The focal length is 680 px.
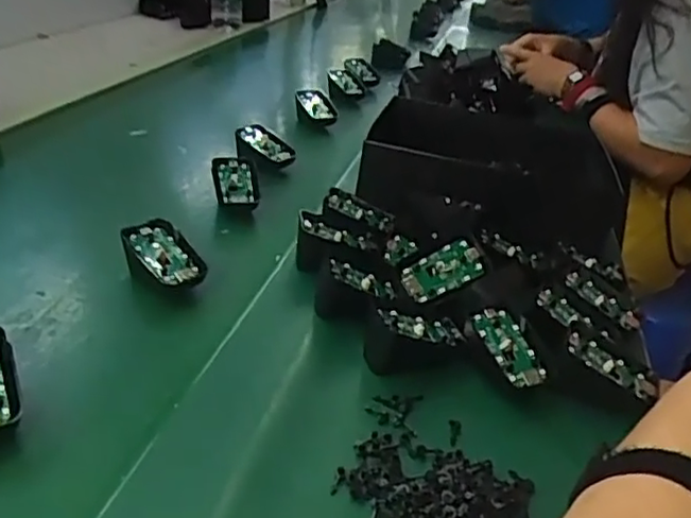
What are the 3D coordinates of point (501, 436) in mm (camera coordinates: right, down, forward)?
(98, 112, 426)

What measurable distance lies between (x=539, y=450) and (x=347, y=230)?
9.28 inches

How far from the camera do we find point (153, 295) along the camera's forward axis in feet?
1.70

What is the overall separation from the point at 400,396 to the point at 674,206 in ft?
2.43

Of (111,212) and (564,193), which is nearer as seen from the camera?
(564,193)

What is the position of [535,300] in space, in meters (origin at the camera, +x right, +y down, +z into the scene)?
(0.140, 0.031, 0.501)

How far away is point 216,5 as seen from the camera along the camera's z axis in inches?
50.50

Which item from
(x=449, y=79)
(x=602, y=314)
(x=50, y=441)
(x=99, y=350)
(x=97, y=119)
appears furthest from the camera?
(x=449, y=79)

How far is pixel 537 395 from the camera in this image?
1.425ft

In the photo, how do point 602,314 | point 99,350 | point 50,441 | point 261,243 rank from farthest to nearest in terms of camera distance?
point 261,243 → point 602,314 → point 99,350 → point 50,441

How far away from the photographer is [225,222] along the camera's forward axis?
0.62 m

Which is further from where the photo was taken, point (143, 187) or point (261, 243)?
point (143, 187)

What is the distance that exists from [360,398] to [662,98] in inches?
27.37

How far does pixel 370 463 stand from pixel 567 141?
517 millimetres

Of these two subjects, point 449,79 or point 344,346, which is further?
point 449,79

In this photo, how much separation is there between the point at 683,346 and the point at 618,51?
48.2 centimetres

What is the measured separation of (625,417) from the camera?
429mm

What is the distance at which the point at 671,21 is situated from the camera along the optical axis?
2.883ft

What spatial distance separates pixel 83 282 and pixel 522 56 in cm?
84.0

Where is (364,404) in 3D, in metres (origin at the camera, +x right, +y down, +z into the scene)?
(0.012, 0.092, 0.427)

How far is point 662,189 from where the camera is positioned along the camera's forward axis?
39.84 inches

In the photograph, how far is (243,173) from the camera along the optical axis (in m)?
0.66

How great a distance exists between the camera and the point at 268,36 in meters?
1.43
